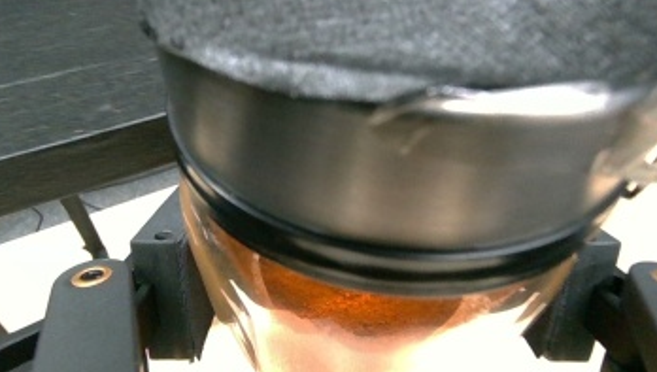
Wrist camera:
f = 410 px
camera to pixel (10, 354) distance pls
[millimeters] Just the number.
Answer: 64
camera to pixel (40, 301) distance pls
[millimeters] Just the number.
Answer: 289
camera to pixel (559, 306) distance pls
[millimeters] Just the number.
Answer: 75
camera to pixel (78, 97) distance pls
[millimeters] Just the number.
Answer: 103
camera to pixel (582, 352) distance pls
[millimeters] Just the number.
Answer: 78
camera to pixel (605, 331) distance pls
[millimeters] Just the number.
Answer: 72
